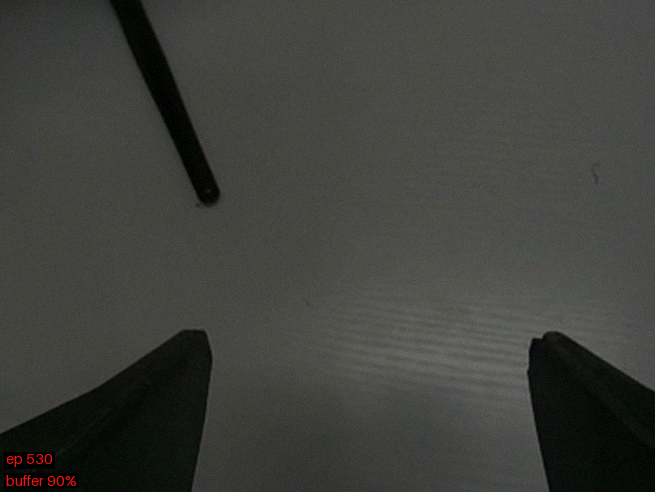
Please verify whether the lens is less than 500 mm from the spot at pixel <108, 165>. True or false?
True

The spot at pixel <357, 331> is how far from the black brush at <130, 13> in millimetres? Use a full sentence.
The estimated distance from the spot at pixel <357, 331> to the black brush at <130, 13> is 188 mm.

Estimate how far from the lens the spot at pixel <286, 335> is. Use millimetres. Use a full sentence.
From where the picture was taken, the spot at pixel <286, 335> is about 325 mm away.

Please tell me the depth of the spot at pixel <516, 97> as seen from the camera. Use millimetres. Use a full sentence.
The estimated depth of the spot at pixel <516, 97> from the camera is 336 mm.

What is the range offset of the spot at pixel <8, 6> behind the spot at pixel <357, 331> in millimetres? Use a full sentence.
Behind the spot at pixel <357, 331>, at a greater camera distance, sits the spot at pixel <8, 6>, by 49 mm.

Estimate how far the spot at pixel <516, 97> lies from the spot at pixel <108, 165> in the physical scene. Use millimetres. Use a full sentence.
The 3D distance between the spot at pixel <108, 165> and the spot at pixel <516, 97> comes to 196 mm.

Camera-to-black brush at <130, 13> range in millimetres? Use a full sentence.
Relative to the camera, the black brush at <130, 13> sits at a depth of 354 mm.

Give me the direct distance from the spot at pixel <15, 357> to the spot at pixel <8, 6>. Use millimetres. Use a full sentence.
The segment joining the spot at pixel <15, 357> and the spot at pixel <8, 6> has a length of 176 mm.

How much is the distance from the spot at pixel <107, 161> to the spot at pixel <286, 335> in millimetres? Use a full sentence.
Going straight from the spot at pixel <107, 161> to the spot at pixel <286, 335> covers 120 mm.

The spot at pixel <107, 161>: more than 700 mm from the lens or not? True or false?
False

